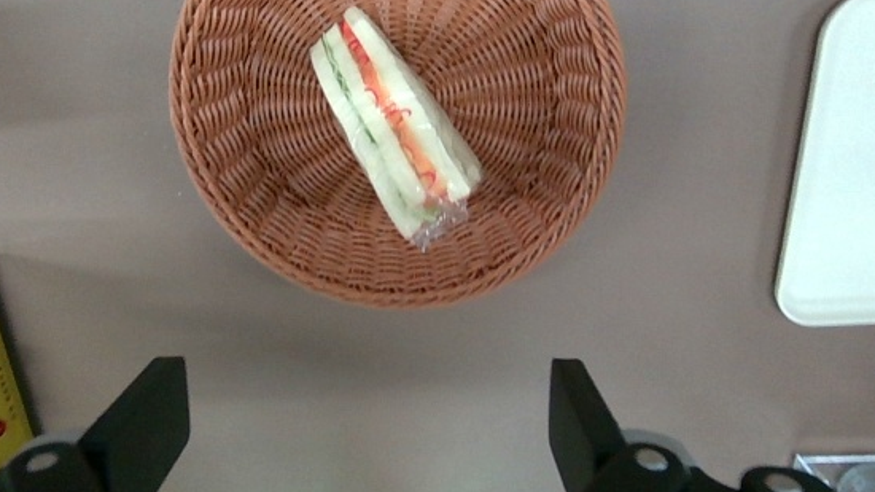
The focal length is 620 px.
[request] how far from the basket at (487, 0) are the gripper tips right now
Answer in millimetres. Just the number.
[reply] 299
